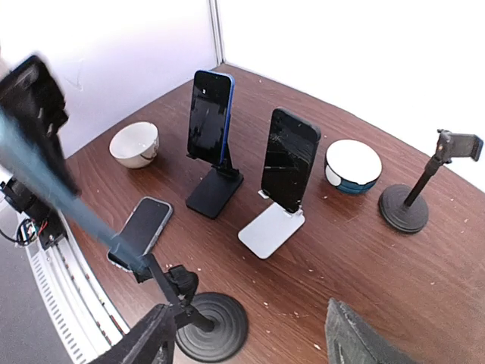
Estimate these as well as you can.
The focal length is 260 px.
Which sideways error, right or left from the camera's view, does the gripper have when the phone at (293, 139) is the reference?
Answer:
Left
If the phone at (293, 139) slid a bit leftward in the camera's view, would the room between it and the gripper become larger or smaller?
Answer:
Smaller
